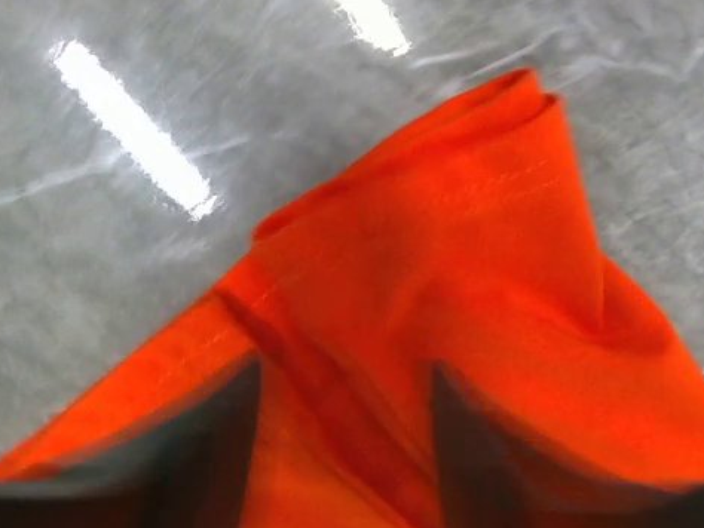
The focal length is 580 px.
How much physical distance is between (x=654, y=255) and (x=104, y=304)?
0.170 metres

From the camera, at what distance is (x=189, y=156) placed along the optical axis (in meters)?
0.164

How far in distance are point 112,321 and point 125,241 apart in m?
0.026

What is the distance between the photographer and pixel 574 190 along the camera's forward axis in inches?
6.70

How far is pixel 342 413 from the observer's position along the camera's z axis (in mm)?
186

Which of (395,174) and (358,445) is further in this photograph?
(358,445)

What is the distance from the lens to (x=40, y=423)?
18.5 centimetres

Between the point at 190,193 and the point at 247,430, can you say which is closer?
the point at 247,430

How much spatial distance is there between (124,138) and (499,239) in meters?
0.109

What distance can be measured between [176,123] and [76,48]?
30mm

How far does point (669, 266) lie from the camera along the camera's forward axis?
182mm

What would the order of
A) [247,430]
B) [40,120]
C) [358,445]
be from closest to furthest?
[247,430] < [40,120] < [358,445]

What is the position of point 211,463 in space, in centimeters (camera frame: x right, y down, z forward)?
(-2.5, 3.6, 10.3)

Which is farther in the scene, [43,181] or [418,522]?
[418,522]

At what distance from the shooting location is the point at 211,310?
175mm

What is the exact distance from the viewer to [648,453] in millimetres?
197

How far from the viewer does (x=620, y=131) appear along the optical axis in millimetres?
169

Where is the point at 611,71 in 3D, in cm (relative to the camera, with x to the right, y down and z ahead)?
(7.3, -5.4, 16.4)

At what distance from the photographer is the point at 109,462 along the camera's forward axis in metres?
0.080

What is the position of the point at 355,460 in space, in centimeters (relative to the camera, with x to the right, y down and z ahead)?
(0.1, 6.6, 19.0)

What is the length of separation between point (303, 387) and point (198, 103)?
90mm

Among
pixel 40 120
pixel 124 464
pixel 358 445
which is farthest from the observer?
pixel 358 445

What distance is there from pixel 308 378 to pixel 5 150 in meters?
0.107
